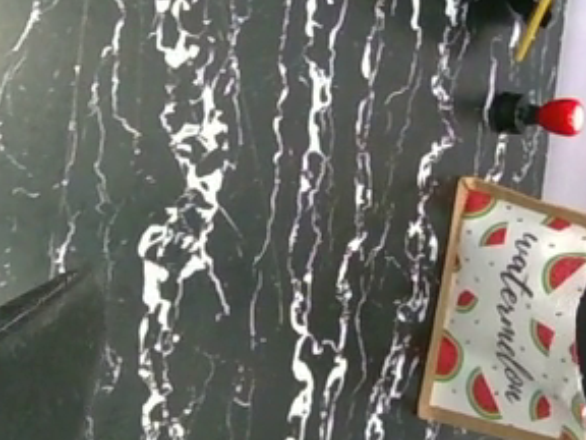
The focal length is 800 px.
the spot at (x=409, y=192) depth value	66.5 centimeters
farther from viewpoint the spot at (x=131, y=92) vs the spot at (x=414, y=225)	the spot at (x=414, y=225)
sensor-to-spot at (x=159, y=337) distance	48.7 centimeters
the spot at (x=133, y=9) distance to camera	43.5 centimeters
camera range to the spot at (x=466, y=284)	71.1 centimeters
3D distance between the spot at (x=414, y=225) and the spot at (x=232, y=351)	21.7 centimeters
